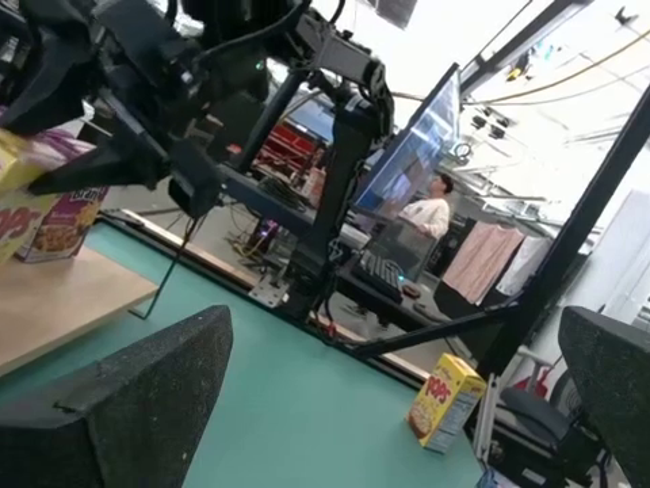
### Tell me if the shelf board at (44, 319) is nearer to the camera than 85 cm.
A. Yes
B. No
A

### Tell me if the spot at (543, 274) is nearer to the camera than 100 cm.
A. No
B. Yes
B

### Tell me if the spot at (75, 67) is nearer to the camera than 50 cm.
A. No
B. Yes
B

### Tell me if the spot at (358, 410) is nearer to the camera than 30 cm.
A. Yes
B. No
B

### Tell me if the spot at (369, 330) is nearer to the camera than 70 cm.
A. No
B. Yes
A

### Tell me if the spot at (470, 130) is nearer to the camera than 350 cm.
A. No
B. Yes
A

